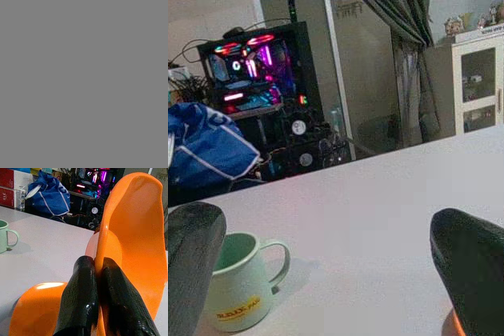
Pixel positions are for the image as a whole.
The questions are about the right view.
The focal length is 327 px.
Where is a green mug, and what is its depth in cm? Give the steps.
Position in the image: (242, 276)
Endpoints: (229, 332), (260, 242)
Size in the image = √((260 − 229)² + (332 − 242)²) = 95 px
Physical size ≈ 9.6 cm
Distance from the camera = focal length × physical size ÷ size in the image = 327 × 9.6 ÷ 95 = 33.0 cm
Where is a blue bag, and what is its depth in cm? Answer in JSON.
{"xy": [198, 153], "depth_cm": 82.8}
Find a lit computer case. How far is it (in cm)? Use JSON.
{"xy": [255, 69], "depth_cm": 126.1}
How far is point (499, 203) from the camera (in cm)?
44.7
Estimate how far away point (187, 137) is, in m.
0.846
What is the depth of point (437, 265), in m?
0.100
